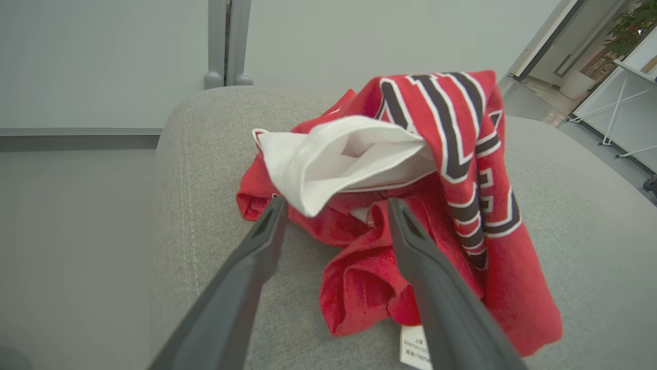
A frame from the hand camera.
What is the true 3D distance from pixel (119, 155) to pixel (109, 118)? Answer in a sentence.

Going straight from pixel (119, 155) to pixel (109, 118) covers 9.2 centimetres.

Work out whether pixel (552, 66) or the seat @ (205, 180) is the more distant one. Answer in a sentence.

Of pixel (552, 66) and the seat @ (205, 180), the more remote from the camera is pixel (552, 66).

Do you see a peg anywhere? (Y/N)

N.

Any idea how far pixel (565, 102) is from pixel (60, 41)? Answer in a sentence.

From pixel (565, 102) to pixel (60, 41) it is 501.7 centimetres.

